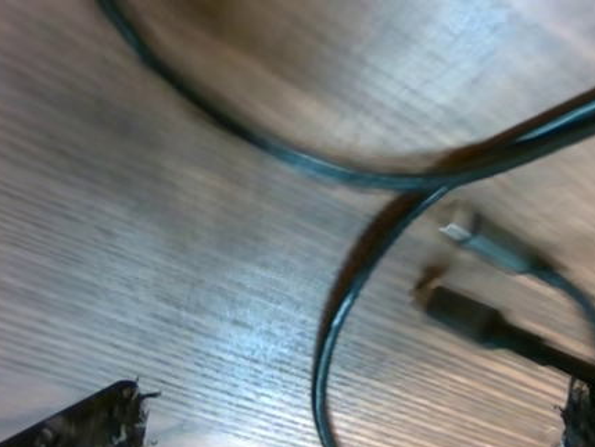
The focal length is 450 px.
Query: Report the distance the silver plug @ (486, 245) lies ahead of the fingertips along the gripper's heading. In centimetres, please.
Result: Something like 4.8 centimetres.
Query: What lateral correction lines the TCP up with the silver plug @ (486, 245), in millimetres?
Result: Roughly 37 millimetres right.
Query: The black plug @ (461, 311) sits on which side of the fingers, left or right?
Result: The answer is right.
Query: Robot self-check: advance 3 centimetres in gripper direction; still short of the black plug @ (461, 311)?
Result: Yes.
